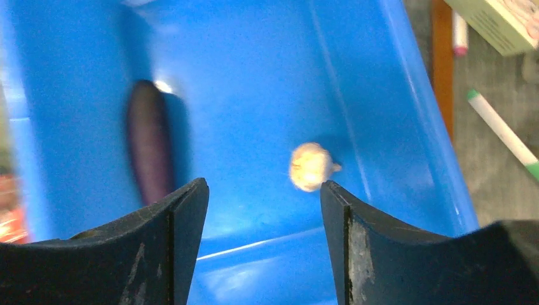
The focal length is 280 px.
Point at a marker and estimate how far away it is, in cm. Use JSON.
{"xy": [502, 133], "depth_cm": 28.8}
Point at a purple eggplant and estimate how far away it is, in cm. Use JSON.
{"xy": [150, 143], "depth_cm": 28.4}
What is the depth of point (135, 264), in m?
0.072
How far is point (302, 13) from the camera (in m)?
0.328
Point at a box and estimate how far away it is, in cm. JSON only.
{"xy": [502, 22], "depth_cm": 25.9}
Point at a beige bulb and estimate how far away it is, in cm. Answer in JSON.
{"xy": [311, 166], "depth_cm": 26.8}
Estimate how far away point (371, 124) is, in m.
0.274
